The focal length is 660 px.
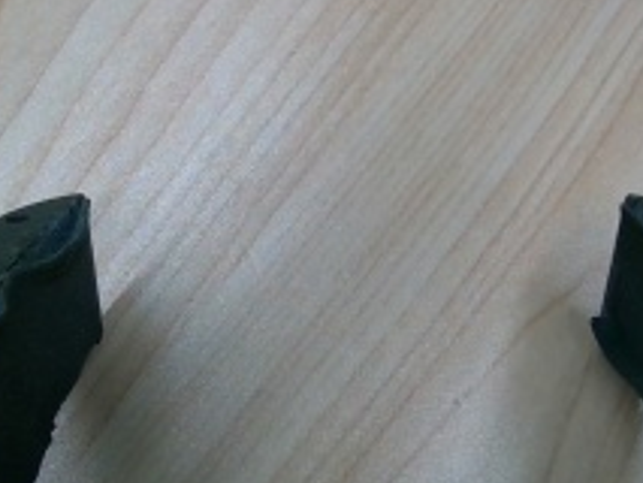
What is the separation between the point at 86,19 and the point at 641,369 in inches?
4.46

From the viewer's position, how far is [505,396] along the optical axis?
9.7 cm

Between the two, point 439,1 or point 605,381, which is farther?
point 439,1

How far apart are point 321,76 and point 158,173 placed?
3.5 centimetres

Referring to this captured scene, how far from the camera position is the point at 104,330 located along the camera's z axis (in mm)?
100

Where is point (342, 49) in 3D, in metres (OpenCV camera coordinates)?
(0.004, -0.036, 0.125)

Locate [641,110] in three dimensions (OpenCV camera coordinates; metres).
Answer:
(0.058, -0.024, 0.121)

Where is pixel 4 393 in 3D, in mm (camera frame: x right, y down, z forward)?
(-32, 15, 65)

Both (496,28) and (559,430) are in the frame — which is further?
(496,28)

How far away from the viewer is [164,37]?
125mm

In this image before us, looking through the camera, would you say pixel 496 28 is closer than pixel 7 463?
No

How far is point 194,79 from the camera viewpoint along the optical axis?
121mm

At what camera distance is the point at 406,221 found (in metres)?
0.110

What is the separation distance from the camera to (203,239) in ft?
0.351

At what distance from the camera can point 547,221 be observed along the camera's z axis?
11.0 cm

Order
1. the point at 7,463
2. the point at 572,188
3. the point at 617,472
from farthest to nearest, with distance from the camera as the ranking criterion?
1. the point at 572,188
2. the point at 617,472
3. the point at 7,463

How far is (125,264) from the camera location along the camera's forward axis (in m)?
0.105

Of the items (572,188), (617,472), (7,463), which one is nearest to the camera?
(7,463)

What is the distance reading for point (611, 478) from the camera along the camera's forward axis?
93 millimetres

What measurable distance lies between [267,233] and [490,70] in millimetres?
53

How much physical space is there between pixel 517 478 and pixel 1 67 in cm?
11.3

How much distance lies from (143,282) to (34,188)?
0.026 m

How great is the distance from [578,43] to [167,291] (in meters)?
0.090
